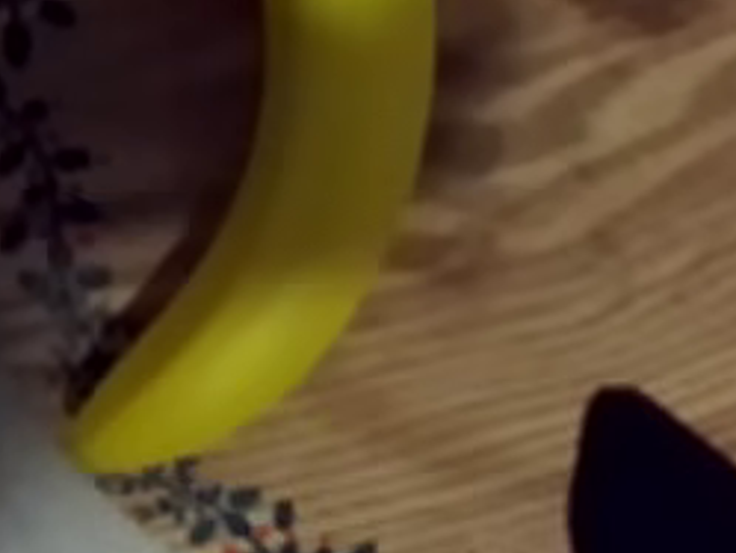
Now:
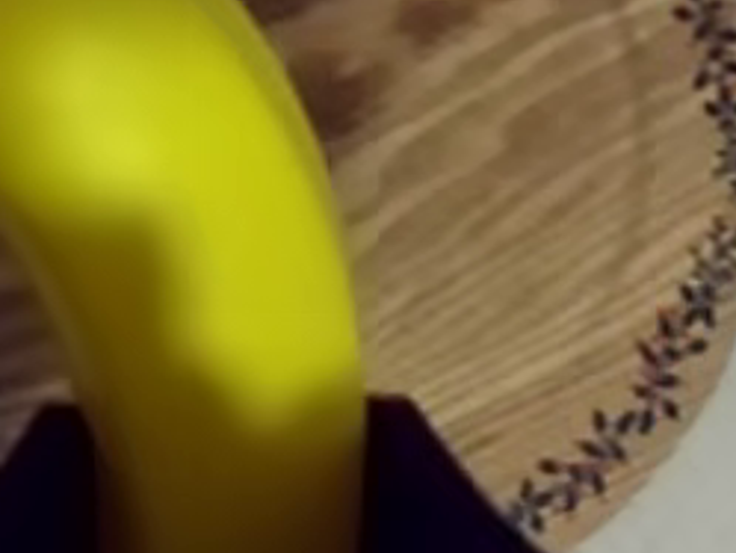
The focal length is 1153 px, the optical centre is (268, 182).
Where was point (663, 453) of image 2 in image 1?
out of view
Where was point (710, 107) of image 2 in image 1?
out of view
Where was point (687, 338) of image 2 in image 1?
out of view
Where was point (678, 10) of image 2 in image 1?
out of view
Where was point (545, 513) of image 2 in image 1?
out of view
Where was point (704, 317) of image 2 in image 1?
out of view
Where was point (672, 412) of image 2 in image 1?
out of view
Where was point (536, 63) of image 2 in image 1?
out of view
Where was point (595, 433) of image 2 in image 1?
out of view
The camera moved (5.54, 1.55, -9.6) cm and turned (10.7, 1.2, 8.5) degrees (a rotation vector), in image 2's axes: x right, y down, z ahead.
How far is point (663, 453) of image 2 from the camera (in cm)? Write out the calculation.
In image 1: out of view, so can't triangulate
Depth by eye ≈ 35.5 cm
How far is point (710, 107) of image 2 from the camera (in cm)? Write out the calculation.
In image 1: out of view, so can't triangulate
Depth by eye ≈ 35.8 cm
